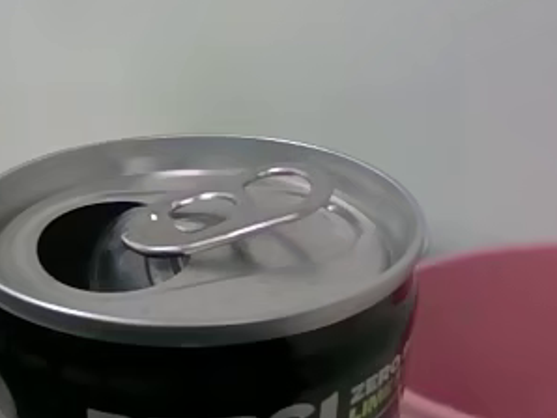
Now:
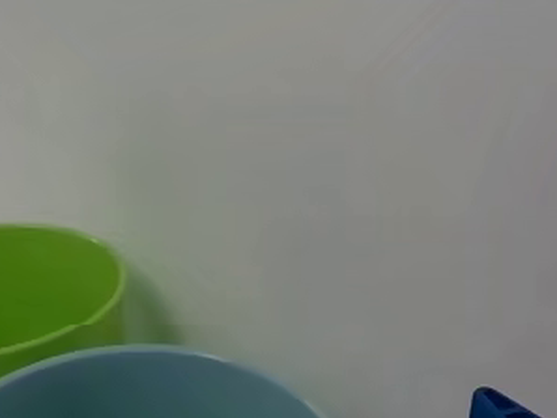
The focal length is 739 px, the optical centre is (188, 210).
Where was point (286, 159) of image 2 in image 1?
[315, 49]
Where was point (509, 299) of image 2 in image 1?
[485, 68]
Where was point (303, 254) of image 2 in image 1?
[339, 113]
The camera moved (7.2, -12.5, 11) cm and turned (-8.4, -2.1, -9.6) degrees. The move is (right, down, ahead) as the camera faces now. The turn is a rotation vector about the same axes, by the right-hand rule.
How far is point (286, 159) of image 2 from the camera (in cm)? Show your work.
In image 1: (315, 49)
Lens distortion: small
Corrected for the turn = (315, 49) rotated by (8.4, 2.1, 9.6) degrees = (385, -43)
Disparity in y = -43 − 159 = -202 px
Pixels from centre = -43 − 210 = -253 px
Depth = (focal length × move down − pixels from centre × move ahead) / disparity = (739 × (-12.5) − (-253) × 11) / (-202) = (-9237.5 − (-2783)) / (-202) = -6454.5 / (-202) = 32.0 cm
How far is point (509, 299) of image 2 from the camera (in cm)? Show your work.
In image 1: (485, 68)
Lens distortion: small
Corrected for the turn = (485, 68) rotated by (8.4, 2.1, 9.6) degrees = (558, 6)
Disparity in y = 6 − 299 = -293 px
Pixels from centre = 6 − 210 = -204 px
Depth = (focal length × move down − pixels from centre × move ahead) / disparity = (739 × (-12.5) − (-204) × 11) / (-293) = (-9237.5 − (-2244)) / (-293) = -6993.5 / (-293) = 23.9 cm
